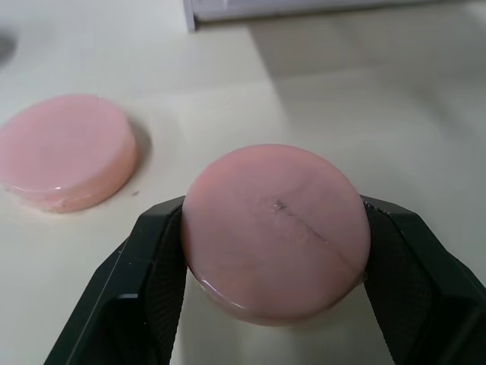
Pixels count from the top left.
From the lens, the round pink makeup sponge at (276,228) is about 3.1 in away.
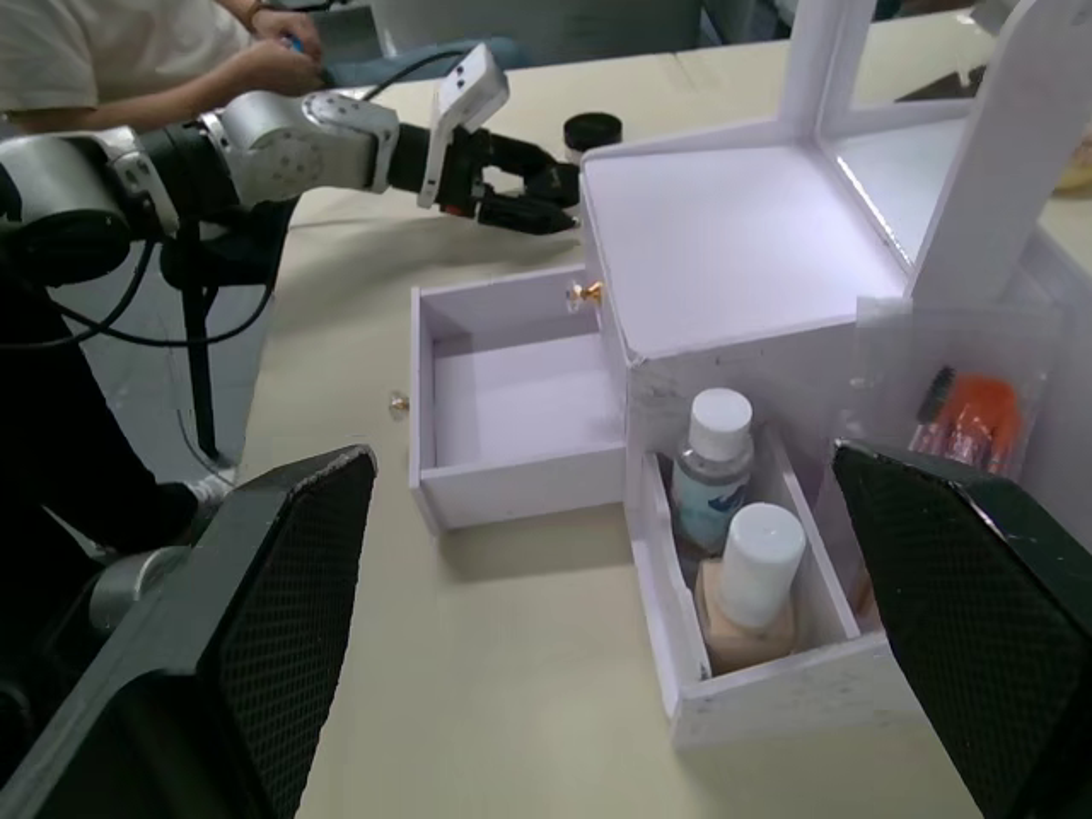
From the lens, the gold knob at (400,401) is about 15.0 in away.
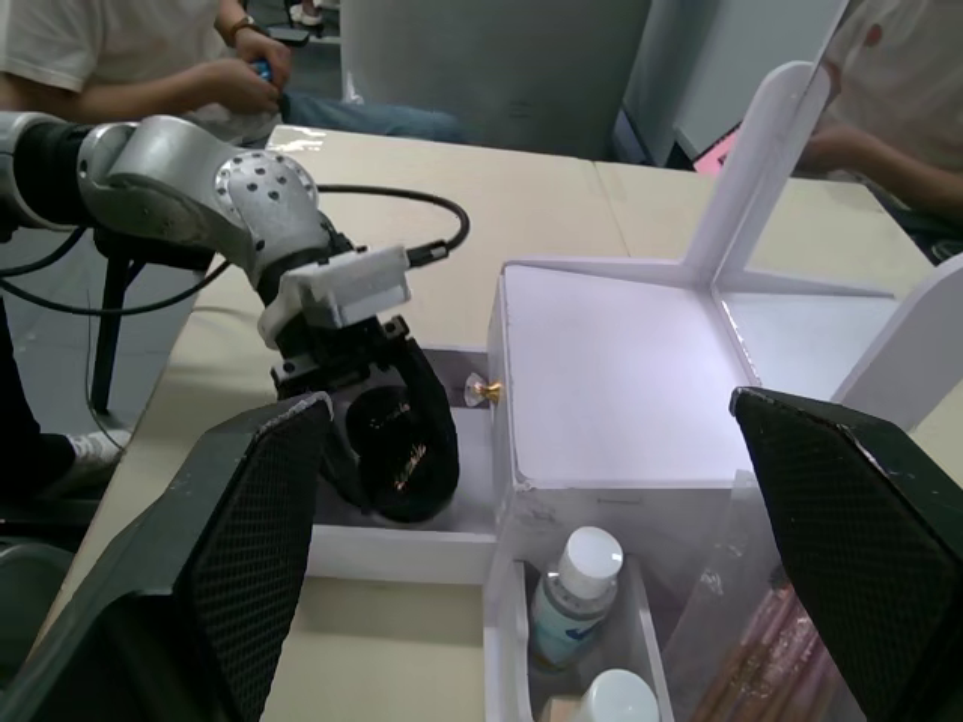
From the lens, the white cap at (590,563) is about 9.1 in away.
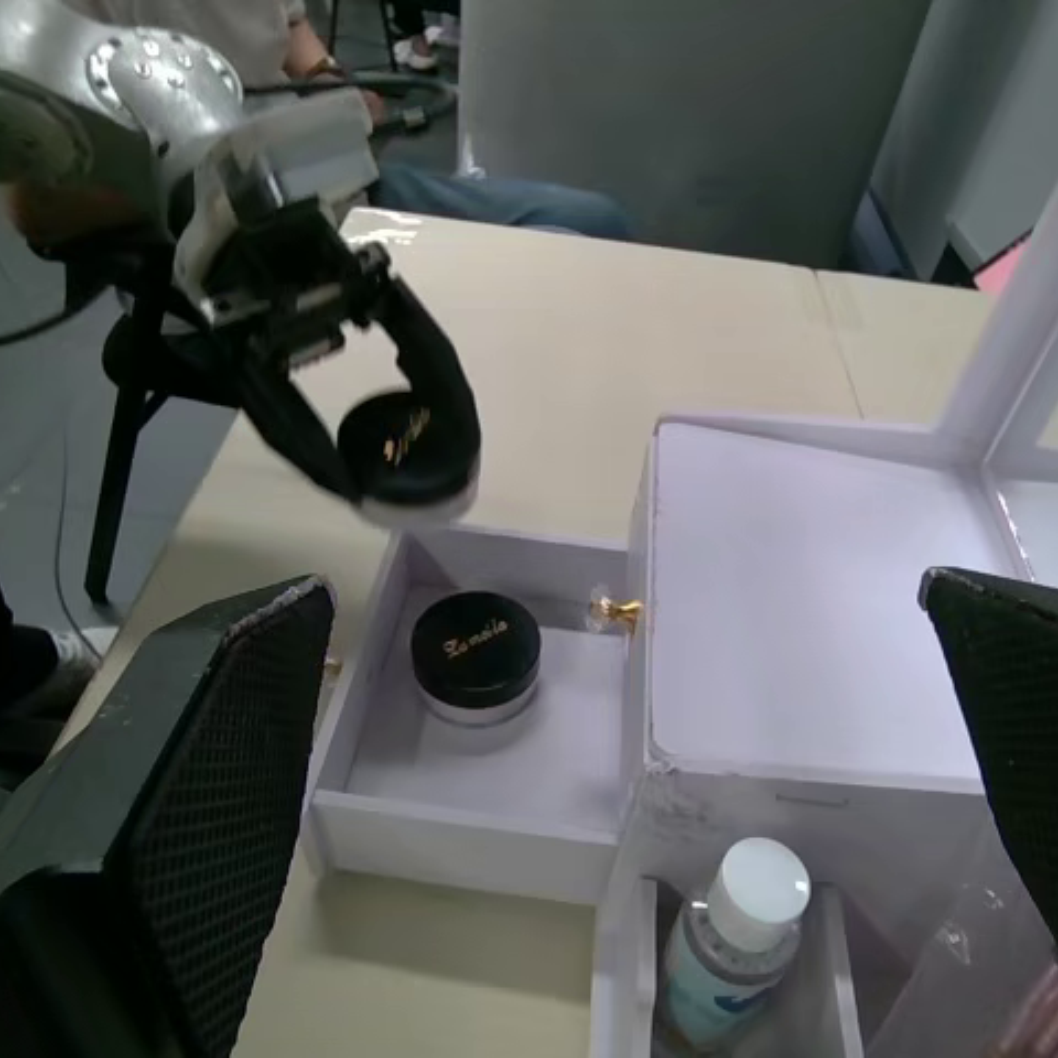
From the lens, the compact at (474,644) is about 13.8 in away.
